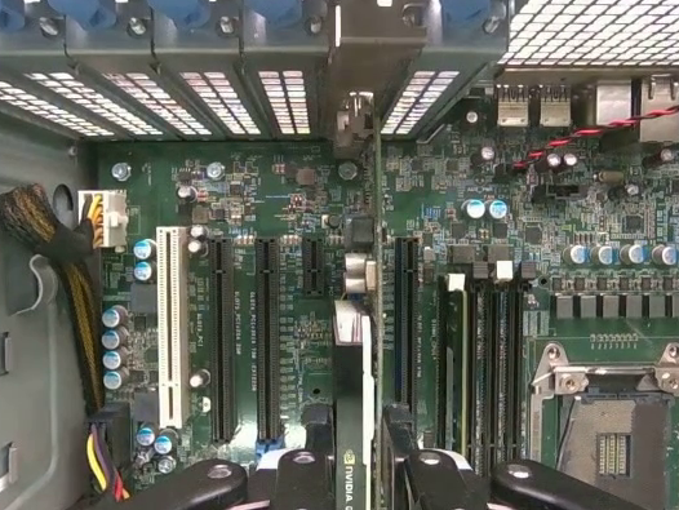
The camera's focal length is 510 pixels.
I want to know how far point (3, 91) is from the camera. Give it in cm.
14.2
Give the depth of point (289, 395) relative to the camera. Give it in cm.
22.7
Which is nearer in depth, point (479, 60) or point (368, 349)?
point (479, 60)
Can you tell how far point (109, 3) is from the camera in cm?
10.7
